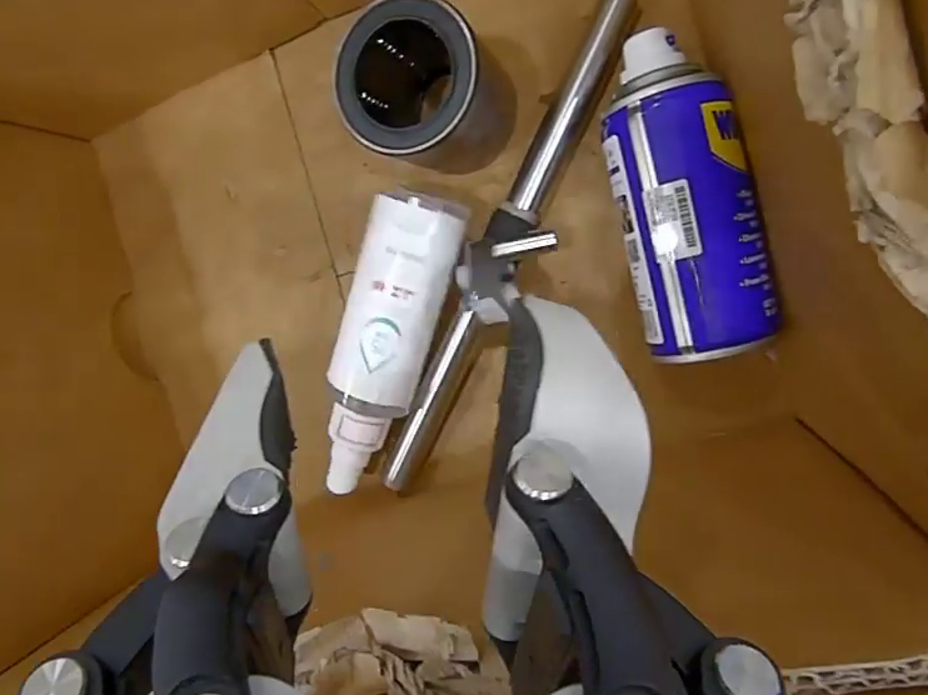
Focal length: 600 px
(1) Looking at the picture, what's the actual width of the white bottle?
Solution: 4 cm
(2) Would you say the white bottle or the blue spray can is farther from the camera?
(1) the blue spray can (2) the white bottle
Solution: 2
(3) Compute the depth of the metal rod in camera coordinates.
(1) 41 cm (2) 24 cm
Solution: 2
